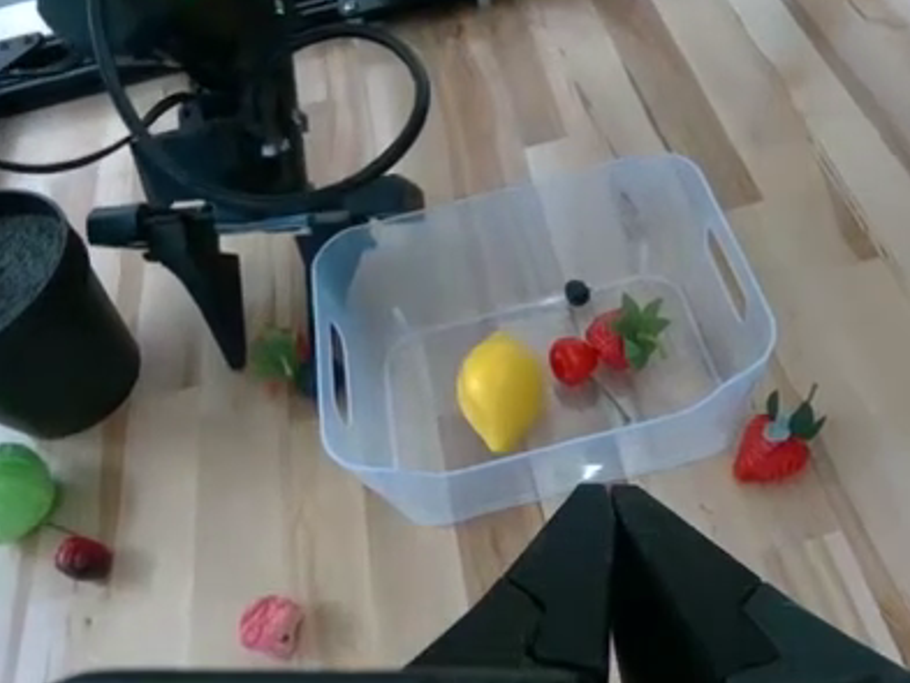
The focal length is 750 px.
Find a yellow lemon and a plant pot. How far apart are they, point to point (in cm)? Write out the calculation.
Yellow lemon: pixel (503, 383), depth ≈ 35.8 cm
Plant pot: pixel (28, 360), depth ≈ 37.4 cm
Difference across the image ≈ 24.1 cm
Depth difference = 37.4 − 35.8 = 1.6 cm
Straight-line distance = √(difference across the image² + depth difference²) = √(24.1² + 1.6²) = 24.2 cm
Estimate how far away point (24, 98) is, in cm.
59.2
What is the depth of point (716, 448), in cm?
36.0
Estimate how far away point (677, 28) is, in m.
0.545
